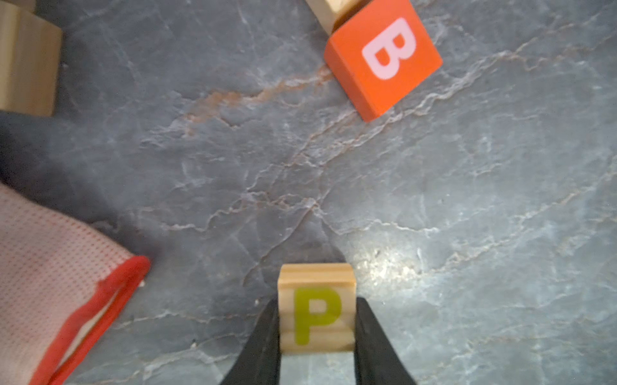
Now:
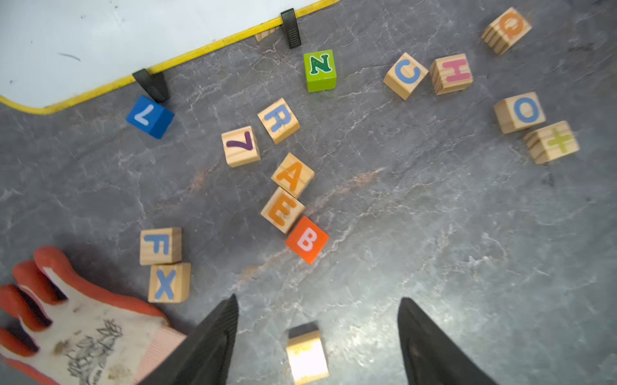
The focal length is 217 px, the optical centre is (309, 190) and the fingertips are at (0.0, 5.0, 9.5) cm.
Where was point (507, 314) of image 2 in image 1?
out of view
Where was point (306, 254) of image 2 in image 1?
[377, 87]
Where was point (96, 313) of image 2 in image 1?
out of view
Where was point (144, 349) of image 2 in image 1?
out of view
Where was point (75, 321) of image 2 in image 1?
out of view
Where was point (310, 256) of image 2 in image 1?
[385, 94]
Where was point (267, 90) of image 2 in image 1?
out of view
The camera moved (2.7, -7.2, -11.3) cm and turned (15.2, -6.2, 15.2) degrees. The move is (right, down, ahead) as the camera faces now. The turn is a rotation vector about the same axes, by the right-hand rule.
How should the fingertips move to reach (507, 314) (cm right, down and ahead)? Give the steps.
Same point in image 1: out of view, so can't triangulate
Depth by eye ≈ 19.3 cm
Right of the camera ≈ 17.8 cm
Down from the camera ≈ 10.4 cm
Offset = (right, down, depth) − fingertips = (17.8, 10.4, 19.3) − (0.0, 5.0, 9.5) = (17.8, 5.4, 9.8) cm
Between the fingers? no
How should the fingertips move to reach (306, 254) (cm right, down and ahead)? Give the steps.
Same point in image 1: (377, 87)
Lens distortion: small
Corrected for the turn = (377, 87) rotated by (-15.2, 6.2, -15.2) degrees = (375, 132)
Parallax in y = 132 − 254 = -122 px
Pixels from centre = 132 − 190 = -58 px
Depth = (focal length × move down − pixels from centre × move ahead) ÷ parallax = (217 × (-7.2) − (-58) × (-11.3)) ÷ (-122) = (-1562.4 − 655.4) ÷ (-122) = -2217.8 ÷ (-122) = 18.2 cm
Right of the camera ≈ -0.3 cm
Down from the camera ≈ 5.1 cm
Offset = (right, down, depth) − fingertips = (-0.3, 5.1, 18.2) − (0.0, 5.0, 9.5) = (-0.3, 0.1, 8.7) cm
Between the fingers? no
